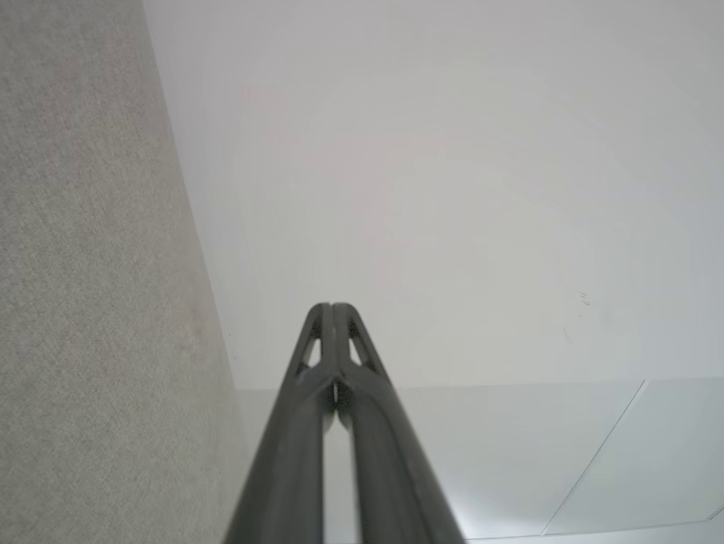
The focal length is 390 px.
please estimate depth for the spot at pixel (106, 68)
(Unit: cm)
approximately 21cm
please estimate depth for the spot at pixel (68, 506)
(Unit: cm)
approximately 18cm
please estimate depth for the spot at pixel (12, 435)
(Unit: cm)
approximately 15cm
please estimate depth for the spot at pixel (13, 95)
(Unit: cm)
approximately 15cm
